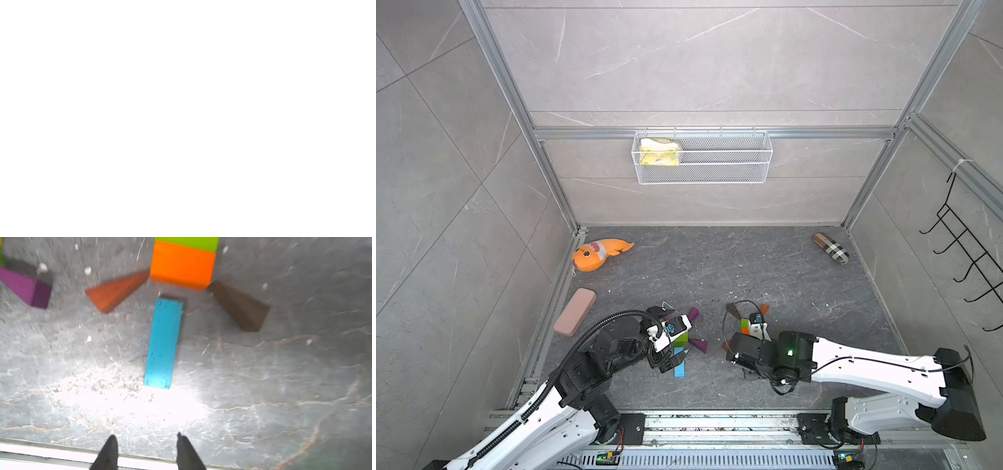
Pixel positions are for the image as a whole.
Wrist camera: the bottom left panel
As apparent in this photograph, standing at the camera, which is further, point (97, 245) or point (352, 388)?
point (352, 388)

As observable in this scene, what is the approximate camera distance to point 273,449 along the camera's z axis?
0.820 ft

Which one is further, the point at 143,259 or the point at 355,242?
the point at 355,242

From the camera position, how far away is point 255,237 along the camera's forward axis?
211 millimetres

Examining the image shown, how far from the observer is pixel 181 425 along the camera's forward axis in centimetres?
22.4

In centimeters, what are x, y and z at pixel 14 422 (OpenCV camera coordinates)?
(-20.2, 7.8, 18.3)

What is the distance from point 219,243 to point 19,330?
0.24m

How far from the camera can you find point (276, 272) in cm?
22.1

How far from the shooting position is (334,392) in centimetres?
25.4

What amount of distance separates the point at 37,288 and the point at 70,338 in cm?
5.8

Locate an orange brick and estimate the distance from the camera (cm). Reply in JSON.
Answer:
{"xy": [182, 264], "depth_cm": 17.1}

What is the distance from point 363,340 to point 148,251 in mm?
265

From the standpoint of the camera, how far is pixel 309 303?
0.767ft

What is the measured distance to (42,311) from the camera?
0.17 metres

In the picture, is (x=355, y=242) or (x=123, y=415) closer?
(x=123, y=415)

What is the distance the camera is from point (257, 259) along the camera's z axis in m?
0.21

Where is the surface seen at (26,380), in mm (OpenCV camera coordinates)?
(-185, 30, 180)

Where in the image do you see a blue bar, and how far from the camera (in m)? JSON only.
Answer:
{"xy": [164, 343], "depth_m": 0.192}

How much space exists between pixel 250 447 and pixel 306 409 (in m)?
0.08
